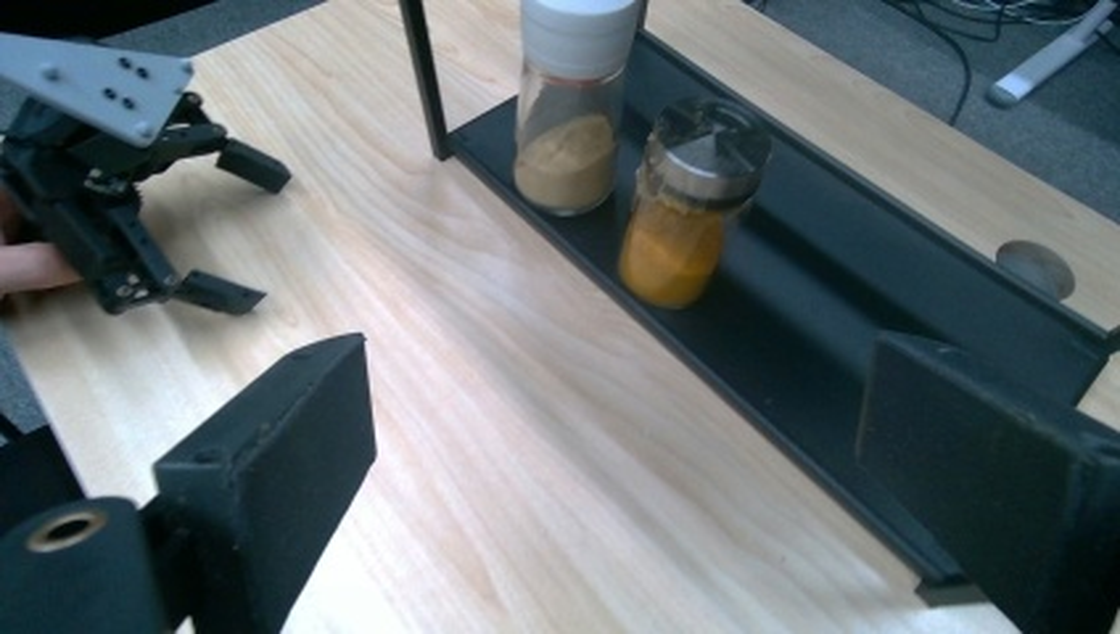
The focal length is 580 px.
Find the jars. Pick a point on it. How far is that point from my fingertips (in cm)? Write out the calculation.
Where the fingertips would meet: pixel (604, 350), depth ≈ 11.2 cm
Jars: pixel (574, 109), depth ≈ 31.9 cm
Forward = object depth - fingertip depth = 31.9 - 11.2 = 20.7 cm
Right of the fingertips ≈ 0.0 cm
Down from the fingertips ≈ -12.2 cm
Total distance = √(forward² + right² + down²) = √(20.7² + 0.0² + (-12.2)²) = 24.0 cm
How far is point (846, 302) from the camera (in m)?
0.360
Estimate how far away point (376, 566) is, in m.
0.280
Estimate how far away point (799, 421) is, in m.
0.316
